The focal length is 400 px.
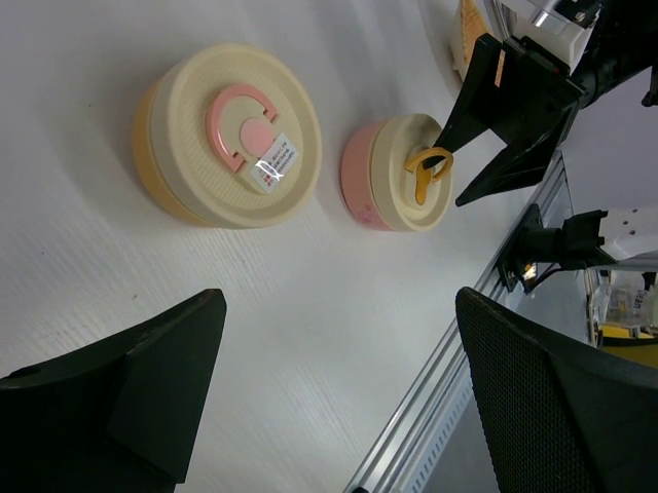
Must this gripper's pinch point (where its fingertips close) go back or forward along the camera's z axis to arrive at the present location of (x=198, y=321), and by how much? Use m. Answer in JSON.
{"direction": "back", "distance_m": 0.026}

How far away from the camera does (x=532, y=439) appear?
0.090 m

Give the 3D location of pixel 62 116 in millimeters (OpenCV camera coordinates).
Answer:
(-162, -78, 236)

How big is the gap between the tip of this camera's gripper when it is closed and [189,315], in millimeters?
54

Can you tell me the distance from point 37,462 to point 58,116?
0.235m

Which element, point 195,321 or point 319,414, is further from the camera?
point 319,414

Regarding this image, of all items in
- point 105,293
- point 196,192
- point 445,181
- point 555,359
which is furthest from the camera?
point 445,181

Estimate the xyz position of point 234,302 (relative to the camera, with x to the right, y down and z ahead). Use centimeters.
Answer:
(-8.0, 4.4, 32.2)

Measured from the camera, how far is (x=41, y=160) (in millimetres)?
229

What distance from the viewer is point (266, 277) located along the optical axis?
0.344 metres

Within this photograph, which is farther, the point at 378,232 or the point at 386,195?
the point at 378,232

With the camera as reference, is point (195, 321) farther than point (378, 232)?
No

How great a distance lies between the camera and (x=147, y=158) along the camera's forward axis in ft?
0.785

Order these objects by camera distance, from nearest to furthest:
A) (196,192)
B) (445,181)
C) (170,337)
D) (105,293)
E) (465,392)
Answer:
(170,337), (196,192), (105,293), (445,181), (465,392)

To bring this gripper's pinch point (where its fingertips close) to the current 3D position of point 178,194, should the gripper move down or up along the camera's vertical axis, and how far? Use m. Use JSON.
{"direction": "up", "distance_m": 0.050}

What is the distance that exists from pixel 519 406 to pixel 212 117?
213 millimetres

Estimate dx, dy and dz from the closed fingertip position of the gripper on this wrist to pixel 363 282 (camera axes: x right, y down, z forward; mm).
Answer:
(30, 19, 283)

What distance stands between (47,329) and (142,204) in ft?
0.307

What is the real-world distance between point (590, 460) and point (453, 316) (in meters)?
0.523

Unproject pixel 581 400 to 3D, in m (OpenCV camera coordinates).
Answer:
(0.044, 0.027, 0.071)

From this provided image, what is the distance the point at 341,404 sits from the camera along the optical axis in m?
0.413

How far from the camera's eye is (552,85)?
296mm

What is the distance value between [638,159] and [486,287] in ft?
1.612

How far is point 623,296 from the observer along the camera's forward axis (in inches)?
45.07

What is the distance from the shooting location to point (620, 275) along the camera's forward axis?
118.4 cm

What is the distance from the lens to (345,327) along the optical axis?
0.414 m

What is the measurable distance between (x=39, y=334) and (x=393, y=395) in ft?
1.202
